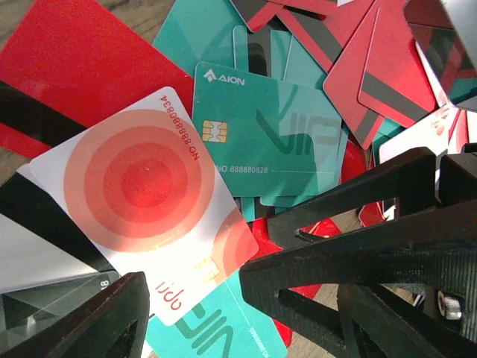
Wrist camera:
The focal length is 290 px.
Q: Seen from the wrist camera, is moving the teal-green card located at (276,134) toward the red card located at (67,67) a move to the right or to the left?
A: left
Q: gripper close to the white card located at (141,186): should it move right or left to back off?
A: right
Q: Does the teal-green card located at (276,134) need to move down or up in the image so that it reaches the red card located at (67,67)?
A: up
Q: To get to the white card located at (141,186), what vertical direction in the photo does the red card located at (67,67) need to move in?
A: down
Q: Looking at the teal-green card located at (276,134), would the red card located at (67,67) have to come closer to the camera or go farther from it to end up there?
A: farther
